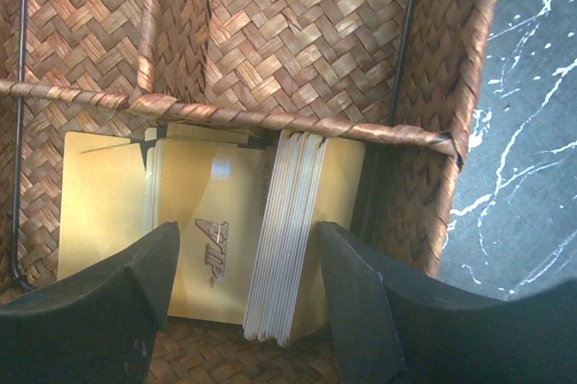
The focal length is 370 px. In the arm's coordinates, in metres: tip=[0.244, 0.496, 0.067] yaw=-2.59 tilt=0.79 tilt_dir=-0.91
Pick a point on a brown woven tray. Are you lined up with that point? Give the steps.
Brown woven tray: at (266, 45)
Going straight down, the gripper lands at: (240, 215)
Gap right in the picture ≈ 0.011 m
Gap up in the picture ≈ 0.080 m
Picture right, in the arm's axes = (cos(yaw), sin(yaw)) = (cos(-2.59), sin(-2.59)) = (-0.852, -0.524)
Picture up, in the arm's axes = (-sin(yaw), cos(yaw)) = (0.524, -0.852)
Move = gap right * picture right + gap up * picture up = 0.011 * (-0.852, -0.524) + 0.080 * (0.524, -0.852) = (0.033, -0.074) m
New position = tip + move = (0.244, 0.496) + (0.033, -0.074) = (0.277, 0.422) m
Length of the move = sqrt(0.033^2 + (-0.074)^2) = 0.081 m
Lined up (within 0.02 m)? 0.081 >= 0.02, so no
